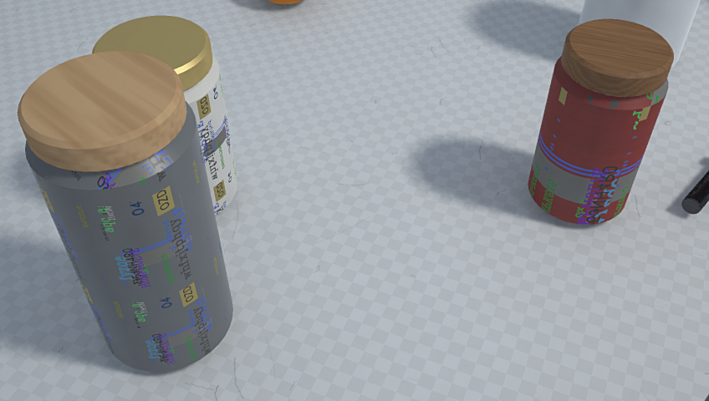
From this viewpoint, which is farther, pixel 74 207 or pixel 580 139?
pixel 580 139

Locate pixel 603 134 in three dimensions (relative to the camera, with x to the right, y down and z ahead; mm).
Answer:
(133, -36, 387)

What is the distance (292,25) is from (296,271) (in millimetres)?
268

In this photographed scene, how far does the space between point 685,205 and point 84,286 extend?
348mm

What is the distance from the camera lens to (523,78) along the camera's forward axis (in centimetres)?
55.3

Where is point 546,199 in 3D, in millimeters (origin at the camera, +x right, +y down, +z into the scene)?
(116, -1, 438)

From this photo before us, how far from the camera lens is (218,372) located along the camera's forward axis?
37.1cm

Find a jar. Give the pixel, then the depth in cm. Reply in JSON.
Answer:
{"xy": [599, 119], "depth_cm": 38.1}

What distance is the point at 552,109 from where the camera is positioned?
0.405 m

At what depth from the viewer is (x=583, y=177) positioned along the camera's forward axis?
1.348 feet

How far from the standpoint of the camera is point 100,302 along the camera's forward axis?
331mm

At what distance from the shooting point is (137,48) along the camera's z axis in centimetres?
38.2

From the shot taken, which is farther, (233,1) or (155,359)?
(233,1)

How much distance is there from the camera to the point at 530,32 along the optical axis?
1.966 ft

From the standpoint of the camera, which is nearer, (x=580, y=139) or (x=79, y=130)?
(x=79, y=130)

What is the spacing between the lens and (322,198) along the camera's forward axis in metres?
0.461

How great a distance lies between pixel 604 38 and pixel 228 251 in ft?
0.797

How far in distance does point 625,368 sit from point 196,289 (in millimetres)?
221
